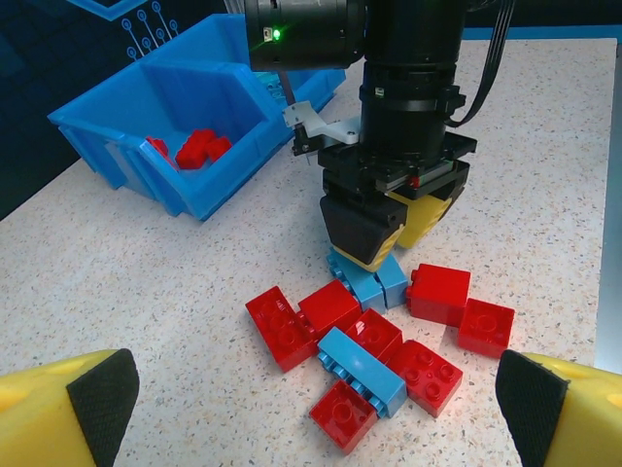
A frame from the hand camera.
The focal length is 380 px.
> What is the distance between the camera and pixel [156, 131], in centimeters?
Maybe 57.4 cm.
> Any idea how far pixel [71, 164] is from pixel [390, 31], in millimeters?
~592 mm
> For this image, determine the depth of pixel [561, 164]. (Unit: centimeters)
Looks like 37.8 cm.
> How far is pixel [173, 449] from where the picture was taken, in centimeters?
It's 27.3 cm away.
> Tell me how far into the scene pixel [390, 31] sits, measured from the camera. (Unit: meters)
Somewhere near 0.206 m.
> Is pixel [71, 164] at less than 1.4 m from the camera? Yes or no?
Yes
